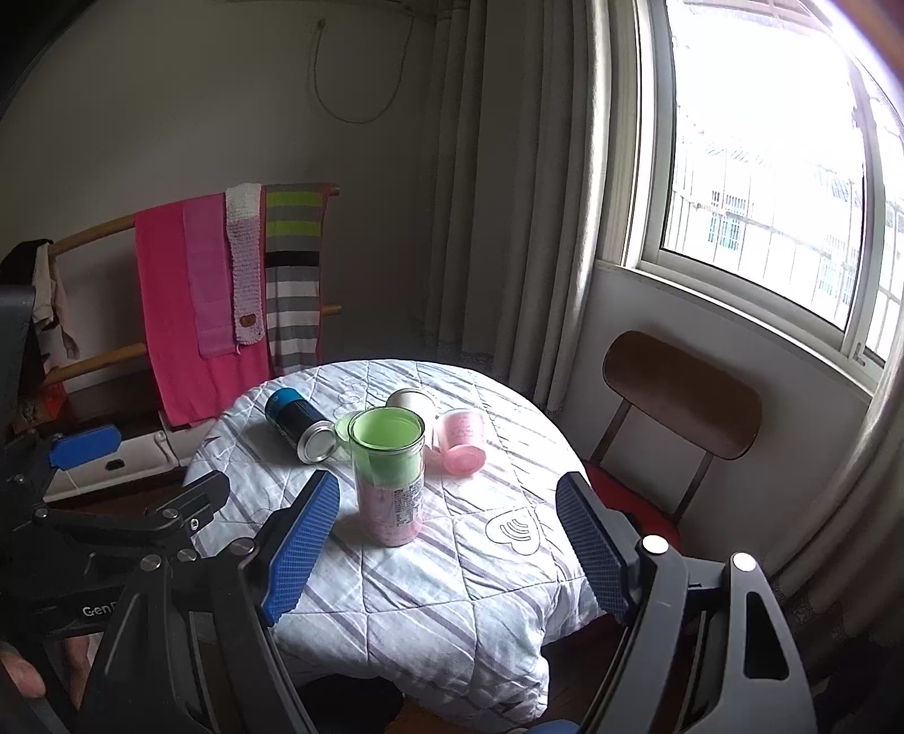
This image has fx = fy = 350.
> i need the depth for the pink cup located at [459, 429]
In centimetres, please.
The depth is 43.1 centimetres.
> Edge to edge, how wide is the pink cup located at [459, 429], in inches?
Approximately 2.2 inches.
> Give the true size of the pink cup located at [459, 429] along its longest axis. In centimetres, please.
Estimated 8.5 centimetres.
